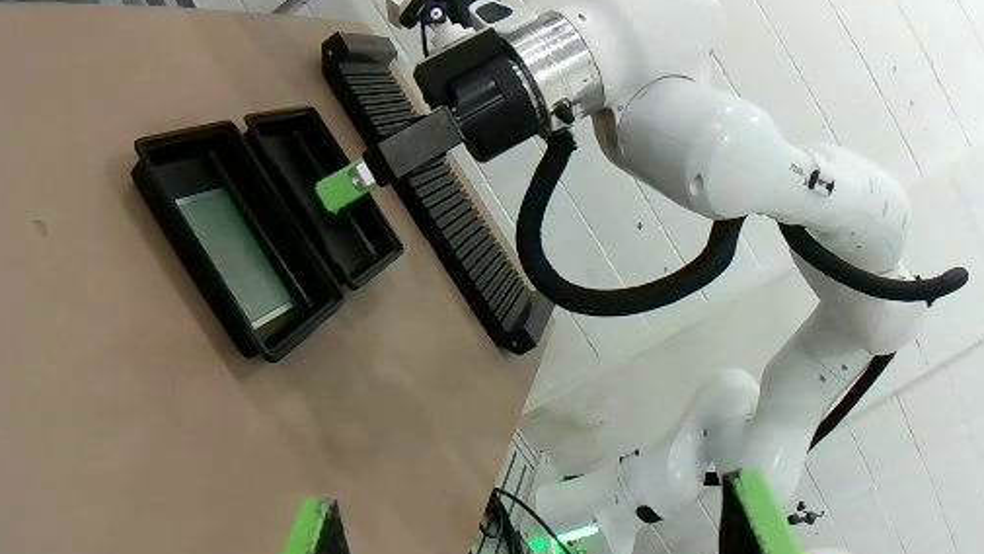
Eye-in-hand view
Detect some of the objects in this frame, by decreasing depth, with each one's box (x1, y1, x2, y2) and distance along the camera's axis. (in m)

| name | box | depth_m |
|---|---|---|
| black ridged rack | [322, 33, 553, 355] | 0.871 |
| black plastic box | [244, 107, 403, 289] | 0.680 |
| black plastic box | [132, 121, 343, 361] | 0.529 |

